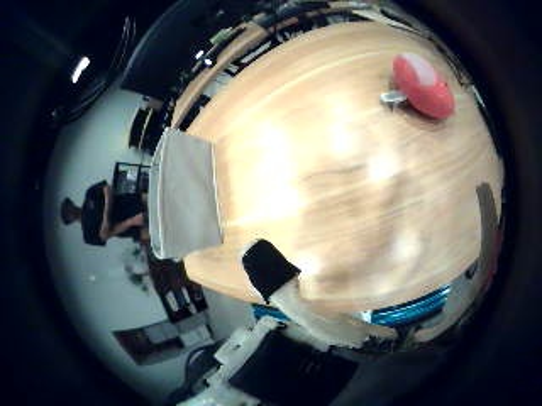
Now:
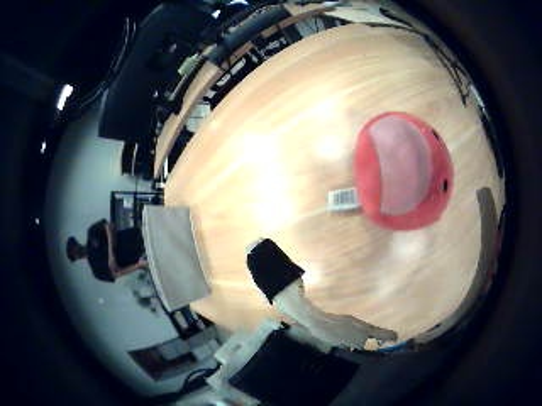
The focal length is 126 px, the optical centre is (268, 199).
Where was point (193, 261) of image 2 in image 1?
[209, 198]
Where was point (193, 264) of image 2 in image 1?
[208, 201]
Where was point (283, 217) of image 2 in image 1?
[340, 116]
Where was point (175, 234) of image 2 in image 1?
[193, 162]
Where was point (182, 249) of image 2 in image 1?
[198, 180]
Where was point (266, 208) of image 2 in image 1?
[321, 112]
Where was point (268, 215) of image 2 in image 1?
[323, 117]
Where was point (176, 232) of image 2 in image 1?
[195, 161]
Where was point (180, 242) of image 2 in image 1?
[197, 173]
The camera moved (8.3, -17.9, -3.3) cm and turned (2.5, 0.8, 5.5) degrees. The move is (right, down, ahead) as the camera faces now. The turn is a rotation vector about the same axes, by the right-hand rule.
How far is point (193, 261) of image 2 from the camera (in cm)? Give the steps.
Match in image 1: (209, 198)
Lens distortion: too large to triangulate
Depth by eye ~ 35.5 cm
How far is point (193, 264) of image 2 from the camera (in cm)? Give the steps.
Match in image 1: (208, 201)
Lens distortion: too large to triangulate
Depth by eye ~ 35.0 cm
